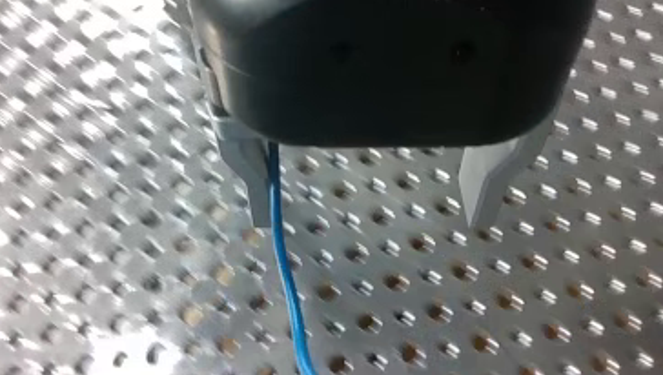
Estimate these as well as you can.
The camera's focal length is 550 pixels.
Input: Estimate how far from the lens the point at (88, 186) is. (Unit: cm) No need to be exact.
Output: approximately 25 cm
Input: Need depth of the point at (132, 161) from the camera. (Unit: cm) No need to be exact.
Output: approximately 25 cm
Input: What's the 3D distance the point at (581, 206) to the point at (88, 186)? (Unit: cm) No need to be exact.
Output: approximately 21 cm
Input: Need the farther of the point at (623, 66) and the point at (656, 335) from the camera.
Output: the point at (623, 66)
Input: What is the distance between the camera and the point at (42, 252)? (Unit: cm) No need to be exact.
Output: approximately 24 cm
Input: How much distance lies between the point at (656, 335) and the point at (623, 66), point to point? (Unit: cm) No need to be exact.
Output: approximately 13 cm
